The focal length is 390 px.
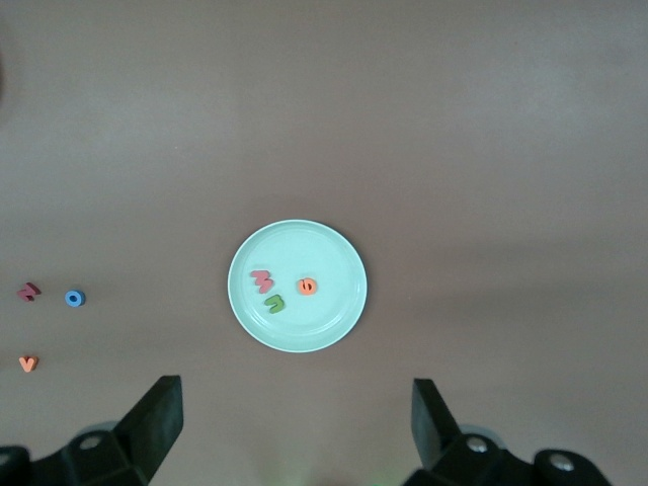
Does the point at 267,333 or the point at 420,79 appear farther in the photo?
the point at 267,333

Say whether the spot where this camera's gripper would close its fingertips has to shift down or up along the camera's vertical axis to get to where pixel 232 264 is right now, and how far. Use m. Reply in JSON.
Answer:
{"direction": "up", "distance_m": 0.032}

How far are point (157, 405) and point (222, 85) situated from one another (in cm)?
48.9

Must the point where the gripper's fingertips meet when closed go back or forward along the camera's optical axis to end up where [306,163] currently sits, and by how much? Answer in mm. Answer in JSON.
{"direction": "forward", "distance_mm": 383}

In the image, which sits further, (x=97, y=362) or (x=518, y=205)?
(x=97, y=362)

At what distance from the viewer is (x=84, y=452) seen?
0.331 feet

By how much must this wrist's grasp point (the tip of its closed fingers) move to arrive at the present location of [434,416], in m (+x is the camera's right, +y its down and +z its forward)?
(0.044, -0.007, -0.045)

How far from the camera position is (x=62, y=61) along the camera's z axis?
52.4 cm

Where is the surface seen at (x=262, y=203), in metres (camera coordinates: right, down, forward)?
(-0.091, -0.059, 0.559)

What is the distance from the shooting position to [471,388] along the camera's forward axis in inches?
23.91

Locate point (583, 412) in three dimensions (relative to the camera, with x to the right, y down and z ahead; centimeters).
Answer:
(40.5, 26.5, 61.1)

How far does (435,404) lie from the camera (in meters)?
0.12

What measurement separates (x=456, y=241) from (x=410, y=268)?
2.99 inches

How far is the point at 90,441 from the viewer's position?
105mm

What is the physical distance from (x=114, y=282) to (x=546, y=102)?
2.186 feet

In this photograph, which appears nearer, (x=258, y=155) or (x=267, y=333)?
(x=258, y=155)

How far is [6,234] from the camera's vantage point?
0.57 m

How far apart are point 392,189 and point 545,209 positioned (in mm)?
220

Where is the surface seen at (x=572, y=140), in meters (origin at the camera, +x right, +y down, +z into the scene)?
(0.339, -0.144, 0.534)

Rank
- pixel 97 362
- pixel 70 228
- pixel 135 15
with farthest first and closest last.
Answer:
pixel 97 362 > pixel 70 228 > pixel 135 15

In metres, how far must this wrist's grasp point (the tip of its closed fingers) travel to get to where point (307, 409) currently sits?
0.50

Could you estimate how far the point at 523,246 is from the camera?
22.19 inches

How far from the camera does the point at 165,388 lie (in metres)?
0.14

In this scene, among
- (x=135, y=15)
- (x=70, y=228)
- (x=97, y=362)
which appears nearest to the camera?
(x=135, y=15)

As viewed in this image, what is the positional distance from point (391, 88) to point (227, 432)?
0.58 m

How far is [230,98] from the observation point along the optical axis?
1.742ft

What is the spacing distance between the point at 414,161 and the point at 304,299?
0.25 meters
